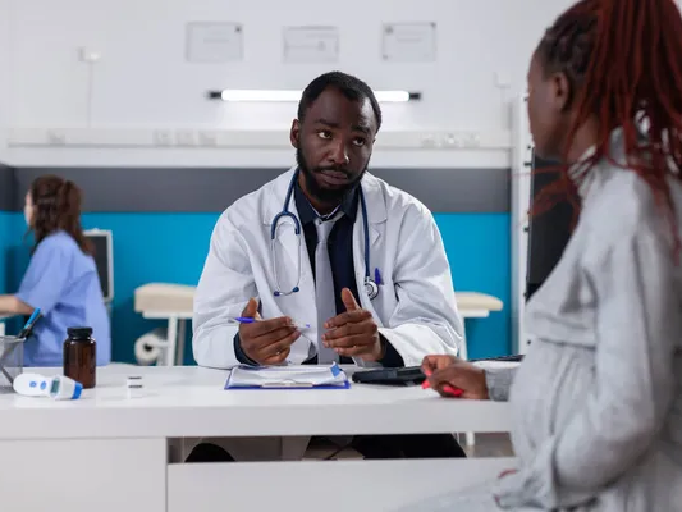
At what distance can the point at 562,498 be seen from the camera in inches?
37.0

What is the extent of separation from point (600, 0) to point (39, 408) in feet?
3.08

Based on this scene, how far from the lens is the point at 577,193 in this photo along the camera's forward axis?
40.9 inches

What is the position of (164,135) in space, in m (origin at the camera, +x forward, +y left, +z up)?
(4.80, 0.95, 0.65)

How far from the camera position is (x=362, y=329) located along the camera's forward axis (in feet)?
5.45

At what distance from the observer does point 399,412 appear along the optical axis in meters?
1.31

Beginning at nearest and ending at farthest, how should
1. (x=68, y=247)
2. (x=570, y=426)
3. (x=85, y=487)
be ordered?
1. (x=570, y=426)
2. (x=85, y=487)
3. (x=68, y=247)

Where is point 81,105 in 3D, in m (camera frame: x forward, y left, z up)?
(4.90, 1.43, 0.83)

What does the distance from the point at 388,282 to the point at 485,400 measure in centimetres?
63

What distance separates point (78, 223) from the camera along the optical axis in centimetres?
371

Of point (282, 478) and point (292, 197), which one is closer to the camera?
point (282, 478)

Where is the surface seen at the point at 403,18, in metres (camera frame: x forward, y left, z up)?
(4.99, -0.35, 1.33)

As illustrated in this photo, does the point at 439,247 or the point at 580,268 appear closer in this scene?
the point at 580,268

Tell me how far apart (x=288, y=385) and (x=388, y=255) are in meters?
0.58

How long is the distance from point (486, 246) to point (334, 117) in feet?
10.2

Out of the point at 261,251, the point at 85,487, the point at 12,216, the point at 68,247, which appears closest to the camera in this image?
the point at 85,487

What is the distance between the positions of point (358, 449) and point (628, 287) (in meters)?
0.82

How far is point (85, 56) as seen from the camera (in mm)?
4861

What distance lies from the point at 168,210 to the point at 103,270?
0.51 metres

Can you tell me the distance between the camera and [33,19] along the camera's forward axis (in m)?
4.91

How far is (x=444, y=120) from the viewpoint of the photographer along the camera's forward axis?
4985 millimetres

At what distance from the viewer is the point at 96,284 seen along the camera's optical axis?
3663 millimetres

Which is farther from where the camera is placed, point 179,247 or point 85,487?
point 179,247
